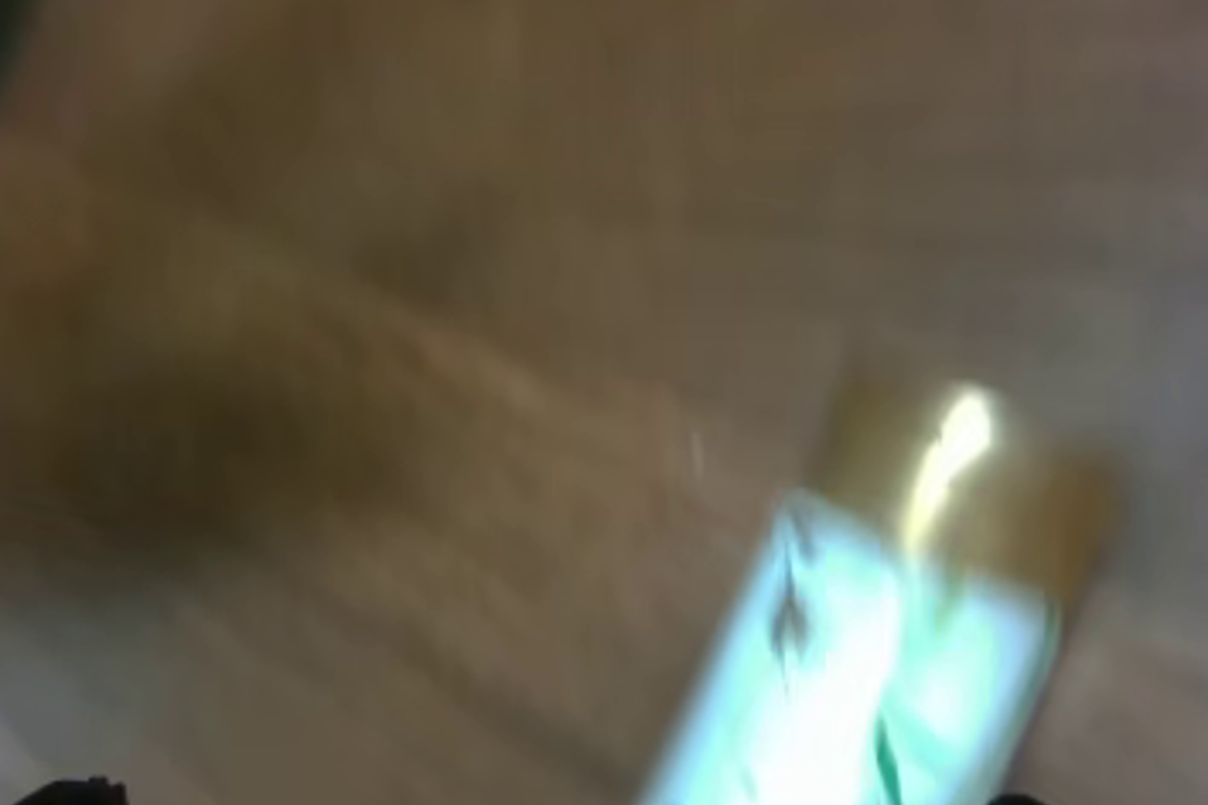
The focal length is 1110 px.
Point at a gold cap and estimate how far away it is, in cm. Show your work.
Pixel: (981, 499)
Opposite edges: (828, 428), (1107, 531)
Apparent size = √((1107 − 828)² + (531 − 428)²) = 297 px
Physical size ≈ 5.5 cm
Distance = focal length × physical size ÷ apparent size = 1110 × 5.5 ÷ 297 = 20.6 cm
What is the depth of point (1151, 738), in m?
0.192
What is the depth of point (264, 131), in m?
0.322
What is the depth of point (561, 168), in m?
0.271
